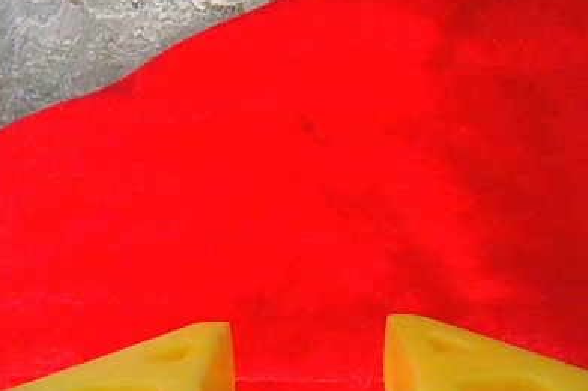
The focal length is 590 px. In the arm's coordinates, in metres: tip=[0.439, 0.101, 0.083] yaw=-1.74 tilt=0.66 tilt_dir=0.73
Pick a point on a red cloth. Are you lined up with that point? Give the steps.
Red cloth: pixel (506, 131)
Where the gripper would land, going straight down: (438, 252)
Error right in the picture: about 0.017 m
Error up in the picture: about 0.030 m
Picture right, in the arm's axes = (cos(yaw), sin(yaw)) = (cos(-1.74), sin(-1.74)) = (-0.168, -0.986)
Picture up, in the arm's axes = (-sin(yaw), cos(yaw)) = (0.986, -0.168)
Move = error right * picture right + error up * picture up = 0.017 * (-0.168, -0.986) + 0.030 * (0.986, -0.168) = (0.027, -0.022) m
Target = tip + move = (0.439, 0.101) + (0.027, -0.022) = (0.466, 0.079) m
Length of the move = sqrt(0.027^2 + (-0.022)^2) = 0.035 m
Lined up (within 0.02 m)? 0.035 >= 0.02, so no
